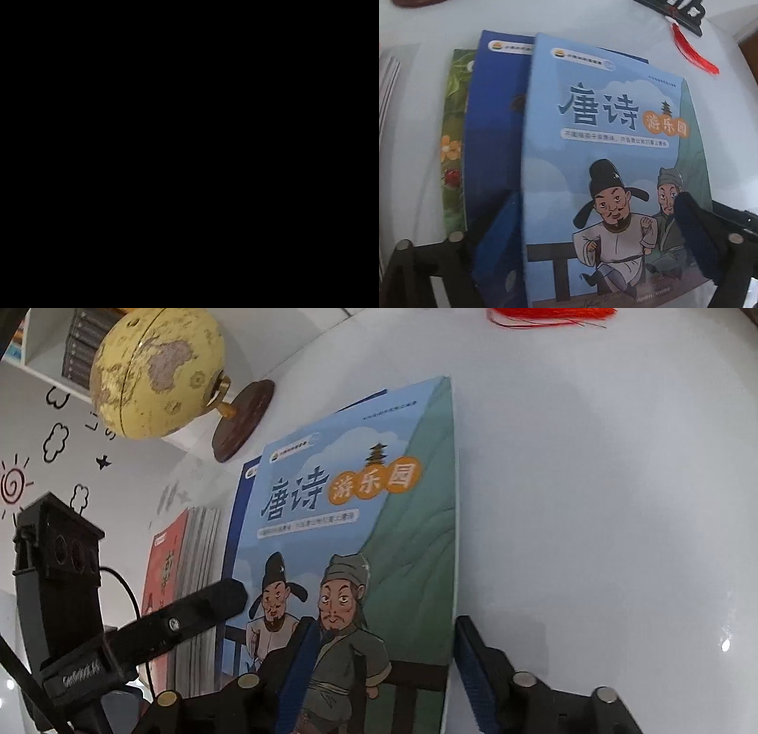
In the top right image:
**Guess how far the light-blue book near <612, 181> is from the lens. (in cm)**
About 13.9 cm

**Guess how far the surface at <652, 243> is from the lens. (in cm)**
About 13.6 cm

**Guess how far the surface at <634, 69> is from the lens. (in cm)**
About 17.7 cm

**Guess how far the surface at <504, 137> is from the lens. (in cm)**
About 13.2 cm

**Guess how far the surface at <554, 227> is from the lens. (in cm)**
About 11.9 cm

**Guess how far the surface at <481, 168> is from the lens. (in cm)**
About 12.2 cm

